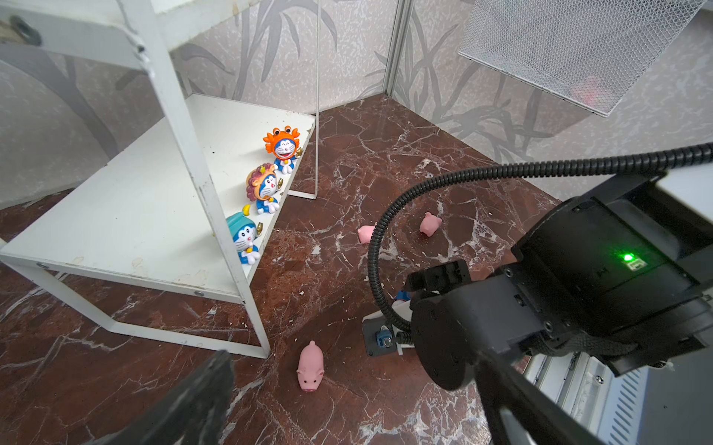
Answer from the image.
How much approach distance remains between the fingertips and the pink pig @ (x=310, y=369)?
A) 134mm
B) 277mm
A
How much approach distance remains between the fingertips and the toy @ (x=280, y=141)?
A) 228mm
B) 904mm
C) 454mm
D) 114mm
A
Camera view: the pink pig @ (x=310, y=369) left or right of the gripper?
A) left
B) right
A
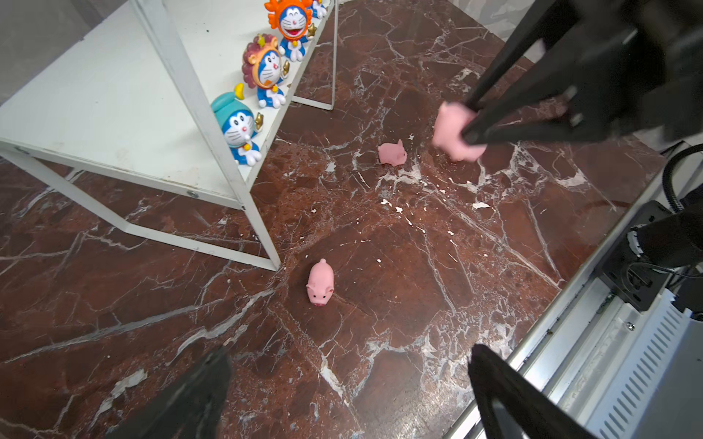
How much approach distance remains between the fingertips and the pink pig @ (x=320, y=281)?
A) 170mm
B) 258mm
A
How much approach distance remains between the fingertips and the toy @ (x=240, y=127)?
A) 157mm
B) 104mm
B
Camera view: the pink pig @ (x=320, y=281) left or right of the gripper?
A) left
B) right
A
